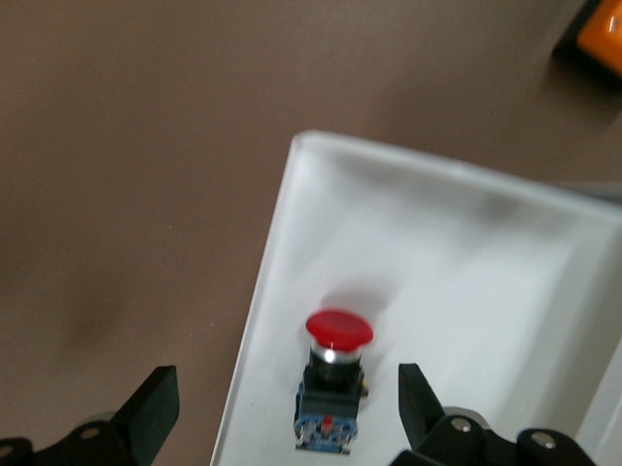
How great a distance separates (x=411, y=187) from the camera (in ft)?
0.728

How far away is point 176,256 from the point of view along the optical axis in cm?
38.2

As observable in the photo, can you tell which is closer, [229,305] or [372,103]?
[372,103]

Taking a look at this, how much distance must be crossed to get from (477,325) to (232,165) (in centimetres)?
25.5

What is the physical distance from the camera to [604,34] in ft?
0.948

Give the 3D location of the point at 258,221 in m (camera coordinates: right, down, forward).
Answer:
(-0.055, -0.013, 0.376)

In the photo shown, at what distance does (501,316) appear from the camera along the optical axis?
25.3cm

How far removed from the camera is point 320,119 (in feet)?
1.170

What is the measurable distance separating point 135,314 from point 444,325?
0.311 meters

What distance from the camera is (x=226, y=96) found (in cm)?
35.2

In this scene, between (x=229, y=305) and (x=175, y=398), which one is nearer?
(x=175, y=398)

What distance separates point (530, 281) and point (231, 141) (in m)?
0.276

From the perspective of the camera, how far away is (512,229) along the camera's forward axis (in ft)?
0.780

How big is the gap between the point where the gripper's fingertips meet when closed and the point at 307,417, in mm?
96

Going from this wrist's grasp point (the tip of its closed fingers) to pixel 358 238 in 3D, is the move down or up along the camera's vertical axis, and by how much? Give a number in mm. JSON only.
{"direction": "up", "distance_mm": 57}

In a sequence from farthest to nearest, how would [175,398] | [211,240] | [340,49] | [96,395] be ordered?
[96,395] → [211,240] → [340,49] → [175,398]

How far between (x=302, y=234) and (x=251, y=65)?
0.203m

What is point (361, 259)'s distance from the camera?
235 millimetres

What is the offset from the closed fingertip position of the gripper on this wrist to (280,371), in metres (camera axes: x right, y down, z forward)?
(-0.012, 0.035, 0.097)

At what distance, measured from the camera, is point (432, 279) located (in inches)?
9.54

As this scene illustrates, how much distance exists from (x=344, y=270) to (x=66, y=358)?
35.3 centimetres

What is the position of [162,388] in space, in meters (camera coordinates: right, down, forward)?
(-0.054, 0.055, 0.134)

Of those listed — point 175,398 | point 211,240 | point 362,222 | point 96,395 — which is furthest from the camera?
point 96,395

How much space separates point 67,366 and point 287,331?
0.307 metres

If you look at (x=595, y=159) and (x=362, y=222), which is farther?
(x=595, y=159)

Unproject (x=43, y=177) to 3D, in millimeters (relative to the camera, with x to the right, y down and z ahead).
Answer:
(-264, -56, 365)

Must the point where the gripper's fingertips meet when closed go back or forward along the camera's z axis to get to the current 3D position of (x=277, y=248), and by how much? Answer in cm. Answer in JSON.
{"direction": "forward", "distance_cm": 7.0}
